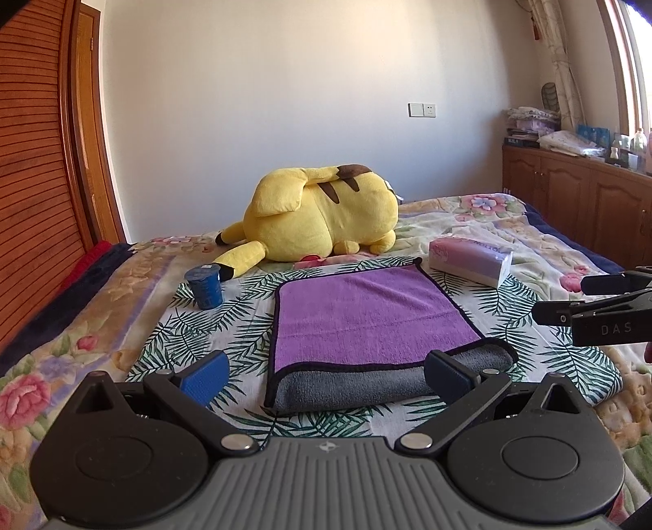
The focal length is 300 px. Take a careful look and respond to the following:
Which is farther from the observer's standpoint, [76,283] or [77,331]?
[76,283]

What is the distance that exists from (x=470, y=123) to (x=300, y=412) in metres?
1.917

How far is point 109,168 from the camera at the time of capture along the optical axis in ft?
4.592

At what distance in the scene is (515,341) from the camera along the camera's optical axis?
1.189 feet

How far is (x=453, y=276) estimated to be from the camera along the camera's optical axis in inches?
21.63

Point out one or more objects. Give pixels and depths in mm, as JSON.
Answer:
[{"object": "towel", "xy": [367, 314], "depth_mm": 458}, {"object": "bed", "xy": [542, 253], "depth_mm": 651}, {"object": "cup", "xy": [205, 286], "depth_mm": 497}, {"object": "plush", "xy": [322, 216], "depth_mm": 705}, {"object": "leaf-print cloth", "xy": [245, 318], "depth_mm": 485}, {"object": "tissue pack", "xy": [473, 261], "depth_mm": 511}]

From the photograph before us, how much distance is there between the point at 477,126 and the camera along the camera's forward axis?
5.128 ft

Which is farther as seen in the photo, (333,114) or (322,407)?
(333,114)

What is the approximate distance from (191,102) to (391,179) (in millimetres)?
1258

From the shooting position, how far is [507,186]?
169.1 cm

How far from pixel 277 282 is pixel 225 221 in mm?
1279

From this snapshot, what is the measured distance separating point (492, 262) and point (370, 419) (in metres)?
0.361

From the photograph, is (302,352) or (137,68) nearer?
(302,352)

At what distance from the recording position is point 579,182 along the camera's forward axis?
1047 millimetres

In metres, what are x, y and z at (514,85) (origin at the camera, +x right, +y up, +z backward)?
(1.237, 1.319, -1.423)

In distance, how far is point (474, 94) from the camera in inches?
57.73

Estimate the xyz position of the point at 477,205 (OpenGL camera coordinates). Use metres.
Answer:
(0.534, 0.278, -0.977)

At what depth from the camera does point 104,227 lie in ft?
4.589
